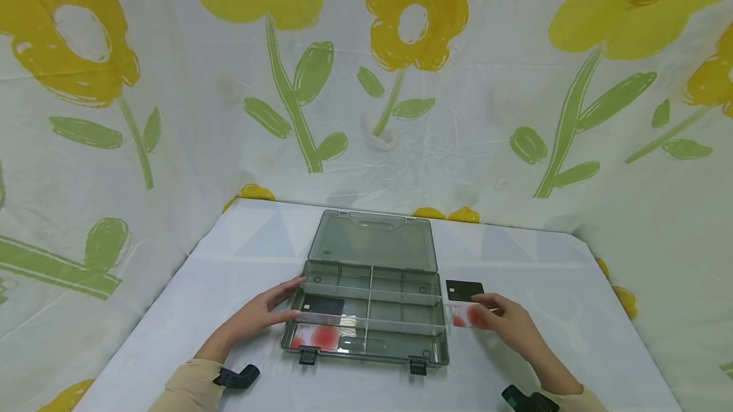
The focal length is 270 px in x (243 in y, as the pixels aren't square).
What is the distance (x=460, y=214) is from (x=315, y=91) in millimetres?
520

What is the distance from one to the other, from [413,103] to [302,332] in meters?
0.56

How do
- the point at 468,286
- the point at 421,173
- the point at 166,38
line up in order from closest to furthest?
the point at 166,38 < the point at 468,286 < the point at 421,173

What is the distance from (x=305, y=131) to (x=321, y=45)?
7.96 inches

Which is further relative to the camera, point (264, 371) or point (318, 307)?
point (318, 307)

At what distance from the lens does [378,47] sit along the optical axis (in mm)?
512

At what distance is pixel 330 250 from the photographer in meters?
0.65

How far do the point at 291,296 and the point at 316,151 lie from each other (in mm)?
380

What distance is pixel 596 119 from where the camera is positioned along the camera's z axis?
1.791ft

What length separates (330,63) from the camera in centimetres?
53.3

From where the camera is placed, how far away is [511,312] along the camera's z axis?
46.3 centimetres

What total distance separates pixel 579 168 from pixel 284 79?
704 millimetres

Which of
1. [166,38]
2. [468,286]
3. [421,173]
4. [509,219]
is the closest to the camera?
[166,38]

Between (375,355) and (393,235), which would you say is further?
(393,235)

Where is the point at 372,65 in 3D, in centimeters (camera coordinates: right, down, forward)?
(0.7, -30.9, 53.4)

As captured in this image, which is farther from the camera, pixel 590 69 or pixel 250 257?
pixel 250 257

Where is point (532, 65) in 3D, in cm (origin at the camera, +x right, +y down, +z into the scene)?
(30.6, -29.1, 50.2)

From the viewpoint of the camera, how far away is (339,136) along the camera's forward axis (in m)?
0.65

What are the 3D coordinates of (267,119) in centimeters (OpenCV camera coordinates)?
(-23.9, -22.3, 63.2)

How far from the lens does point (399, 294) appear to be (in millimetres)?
595

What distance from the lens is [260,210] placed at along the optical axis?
761mm

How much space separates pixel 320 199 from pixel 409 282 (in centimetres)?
36.5

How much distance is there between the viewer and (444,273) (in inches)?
25.50
